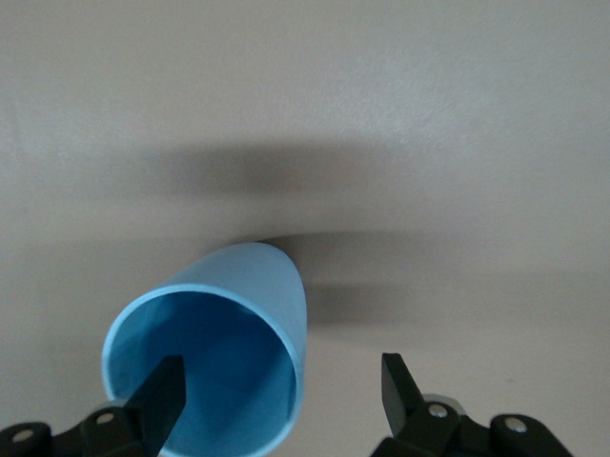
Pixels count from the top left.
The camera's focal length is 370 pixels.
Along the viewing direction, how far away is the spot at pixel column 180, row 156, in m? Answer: 0.230
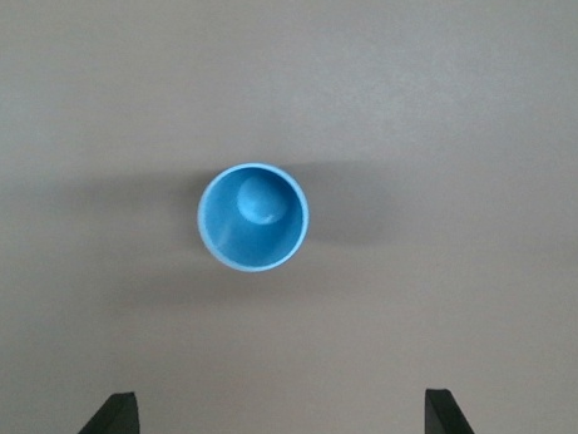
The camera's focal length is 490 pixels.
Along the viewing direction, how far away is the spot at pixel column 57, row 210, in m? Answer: 0.467
